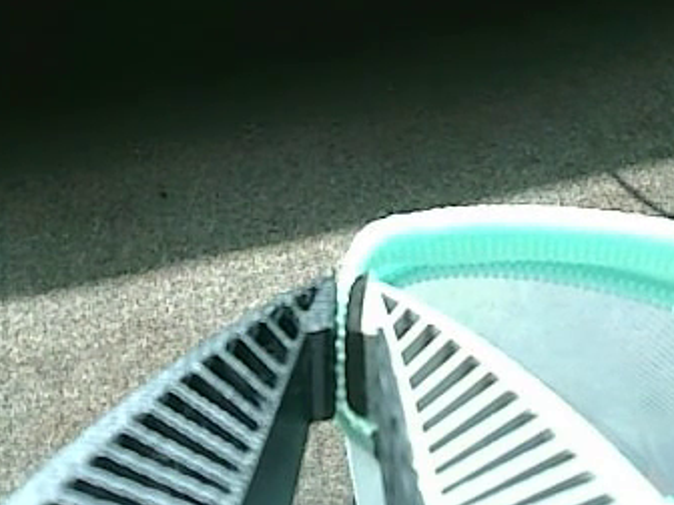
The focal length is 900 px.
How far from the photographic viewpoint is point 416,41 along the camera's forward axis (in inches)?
12.45

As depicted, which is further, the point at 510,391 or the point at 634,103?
the point at 634,103

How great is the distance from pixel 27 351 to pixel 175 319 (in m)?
0.05

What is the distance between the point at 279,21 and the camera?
1.080 feet

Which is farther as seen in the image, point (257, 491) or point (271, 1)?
point (271, 1)

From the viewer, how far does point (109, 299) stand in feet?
0.99

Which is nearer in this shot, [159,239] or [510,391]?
[510,391]

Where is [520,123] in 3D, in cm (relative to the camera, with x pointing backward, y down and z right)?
(-29.7, -4.3, 6.1)

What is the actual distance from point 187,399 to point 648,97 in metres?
0.23

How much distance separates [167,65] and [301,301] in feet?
0.66

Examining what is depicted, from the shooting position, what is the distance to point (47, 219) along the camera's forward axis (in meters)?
0.32

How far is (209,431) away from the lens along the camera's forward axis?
11.5 cm

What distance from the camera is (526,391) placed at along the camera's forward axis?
112mm

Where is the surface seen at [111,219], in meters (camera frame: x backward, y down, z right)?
(-0.311, -0.011, -0.075)

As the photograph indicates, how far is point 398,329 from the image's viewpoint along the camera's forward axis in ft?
0.46

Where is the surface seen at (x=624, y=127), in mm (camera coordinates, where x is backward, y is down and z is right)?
(-290, -41, 95)

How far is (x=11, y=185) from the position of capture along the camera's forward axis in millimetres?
323

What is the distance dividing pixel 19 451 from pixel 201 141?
11.2 cm

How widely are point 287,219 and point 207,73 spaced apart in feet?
0.22

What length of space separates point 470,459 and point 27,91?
0.906 feet

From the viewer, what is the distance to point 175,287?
0.30 meters
